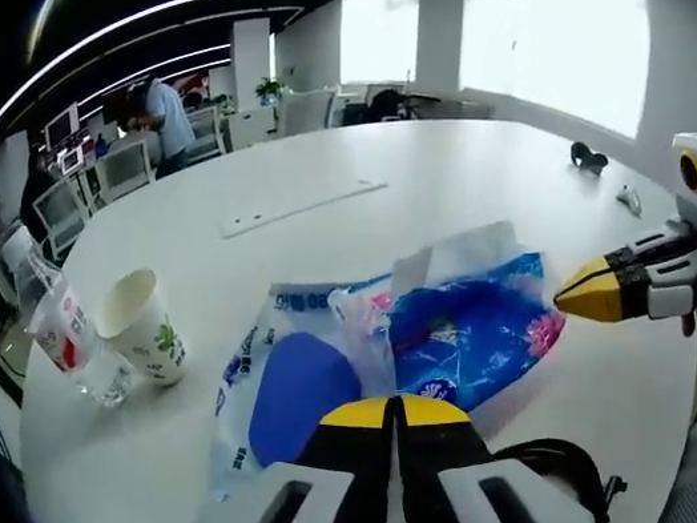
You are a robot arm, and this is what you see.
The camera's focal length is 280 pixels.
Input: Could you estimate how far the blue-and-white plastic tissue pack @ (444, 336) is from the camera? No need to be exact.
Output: roughly 15 cm
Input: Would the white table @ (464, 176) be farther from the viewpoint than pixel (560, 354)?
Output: yes
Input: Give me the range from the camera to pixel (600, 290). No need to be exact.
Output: roughly 12 cm
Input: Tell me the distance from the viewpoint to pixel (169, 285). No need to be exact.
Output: roughly 31 cm
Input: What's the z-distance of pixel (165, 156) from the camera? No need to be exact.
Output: roughly 188 cm
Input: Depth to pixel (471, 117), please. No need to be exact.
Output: roughly 197 cm
